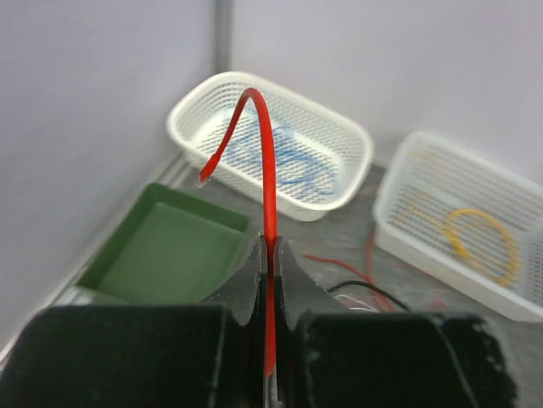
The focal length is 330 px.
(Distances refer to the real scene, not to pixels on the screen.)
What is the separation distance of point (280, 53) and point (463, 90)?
1.121 ft

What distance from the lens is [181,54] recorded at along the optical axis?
590 mm

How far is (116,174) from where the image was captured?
0.56m

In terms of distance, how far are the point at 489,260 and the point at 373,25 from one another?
0.47 meters

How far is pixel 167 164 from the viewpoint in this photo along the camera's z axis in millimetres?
665

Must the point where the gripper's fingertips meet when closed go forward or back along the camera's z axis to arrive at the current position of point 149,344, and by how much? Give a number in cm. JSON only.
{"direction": "back", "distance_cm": 11.8}

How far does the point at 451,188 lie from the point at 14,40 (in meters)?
0.72

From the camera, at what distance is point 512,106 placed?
55.1cm

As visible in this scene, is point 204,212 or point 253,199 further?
point 253,199

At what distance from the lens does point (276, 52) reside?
656 millimetres

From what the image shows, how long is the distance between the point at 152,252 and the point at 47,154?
208 mm

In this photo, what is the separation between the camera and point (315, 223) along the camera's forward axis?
61.5cm

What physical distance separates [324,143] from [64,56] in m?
0.48

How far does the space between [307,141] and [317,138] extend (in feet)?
0.07

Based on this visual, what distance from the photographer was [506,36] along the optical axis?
48.6cm

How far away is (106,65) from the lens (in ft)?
1.44

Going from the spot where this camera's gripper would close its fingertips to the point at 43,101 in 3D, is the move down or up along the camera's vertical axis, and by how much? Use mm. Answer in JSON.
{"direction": "up", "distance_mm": 137}

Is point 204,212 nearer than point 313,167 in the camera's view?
Yes

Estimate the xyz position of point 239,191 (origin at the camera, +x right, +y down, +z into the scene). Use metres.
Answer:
(-0.069, -0.026, 0.625)

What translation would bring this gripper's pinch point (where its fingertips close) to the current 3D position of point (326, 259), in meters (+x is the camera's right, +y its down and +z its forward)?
(0.088, 0.075, 0.428)

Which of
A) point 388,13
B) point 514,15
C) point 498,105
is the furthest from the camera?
point 498,105

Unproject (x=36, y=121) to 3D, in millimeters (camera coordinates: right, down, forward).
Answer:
(-277, -97, 378)

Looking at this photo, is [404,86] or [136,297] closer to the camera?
[136,297]

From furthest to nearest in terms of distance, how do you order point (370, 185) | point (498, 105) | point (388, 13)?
point (370, 185) > point (498, 105) > point (388, 13)

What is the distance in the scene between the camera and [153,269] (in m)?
0.52

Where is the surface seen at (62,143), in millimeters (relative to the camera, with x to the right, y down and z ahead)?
(-277, -80, 427)

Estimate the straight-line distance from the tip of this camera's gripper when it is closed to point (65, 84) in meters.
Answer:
0.39
